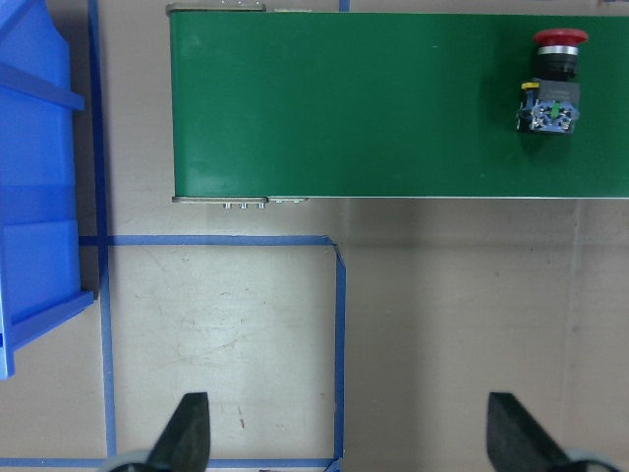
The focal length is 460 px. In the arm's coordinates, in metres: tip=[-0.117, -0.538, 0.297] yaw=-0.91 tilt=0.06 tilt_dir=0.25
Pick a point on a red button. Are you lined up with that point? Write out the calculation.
Red button: pixel (552, 83)
Going straight down, the gripper lands at: (325, 276)
Gap right in the picture: about 0.185 m
Gap up in the picture: about 0.164 m
Picture right, in the arm's axes = (cos(yaw), sin(yaw)) = (cos(-0.91), sin(-0.91)) = (0.614, -0.790)
Picture up, in the arm's axes = (-sin(yaw), cos(yaw)) = (0.790, 0.614)
Move = gap right * picture right + gap up * picture up = 0.185 * (0.614, -0.790) + 0.164 * (0.790, 0.614) = (0.243, -0.045) m
Goal = tip + move = (-0.117, -0.538) + (0.243, -0.045) = (0.126, -0.583) m
Distance to move = sqrt(0.243^2 + (-0.045)^2) = 0.247 m
Lined up (within 0.02 m)? 0.247 >= 0.02, so no
